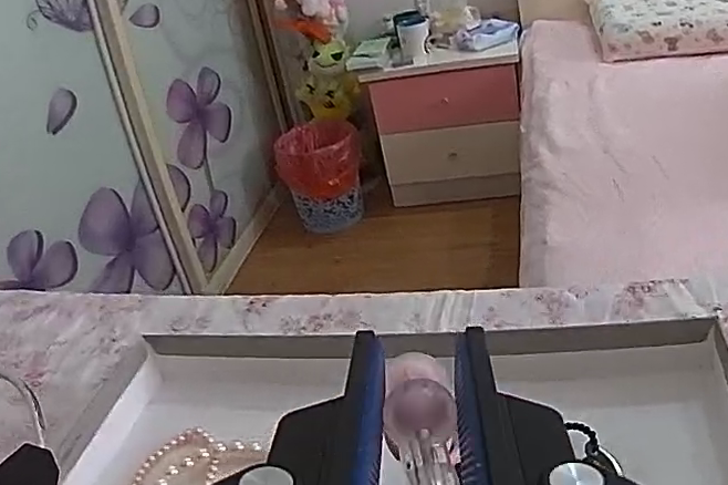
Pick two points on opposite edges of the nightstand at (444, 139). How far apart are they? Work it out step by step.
Physical size: about 45.8 cm
Endpoints: (436, 50), (451, 200)
Apparent size = sqrt((451 - 436)^2 + (200 - 50)^2) = 151 px
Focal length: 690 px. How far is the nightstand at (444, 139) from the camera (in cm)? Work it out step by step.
Distance from the camera = focal length * physical size / apparent size = 690 * 45.8 / 151 = 209.3 cm
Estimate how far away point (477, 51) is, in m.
1.956
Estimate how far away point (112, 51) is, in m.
1.483
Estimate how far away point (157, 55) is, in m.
1.659
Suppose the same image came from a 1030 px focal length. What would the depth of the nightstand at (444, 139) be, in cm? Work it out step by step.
Distance from the camera = focal length * physical size / apparent size = 1030 * 45.8 / 151 = 312.4 cm
